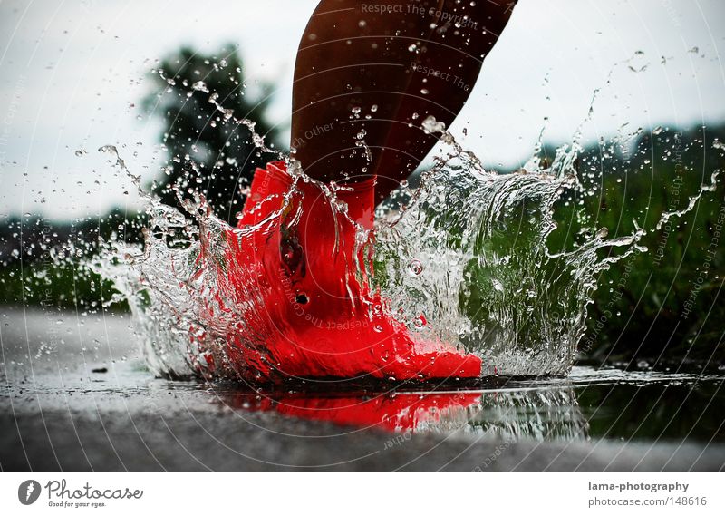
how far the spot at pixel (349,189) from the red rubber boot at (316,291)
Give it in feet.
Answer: 0.4 ft
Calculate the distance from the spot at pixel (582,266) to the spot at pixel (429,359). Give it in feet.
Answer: 0.9 ft
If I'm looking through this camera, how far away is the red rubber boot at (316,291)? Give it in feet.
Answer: 4.0 ft
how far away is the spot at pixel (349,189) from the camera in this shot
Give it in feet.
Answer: 4.0 ft
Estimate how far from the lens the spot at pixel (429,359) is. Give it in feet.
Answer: 4.0 ft
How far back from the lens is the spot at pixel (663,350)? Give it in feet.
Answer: 4.5 ft
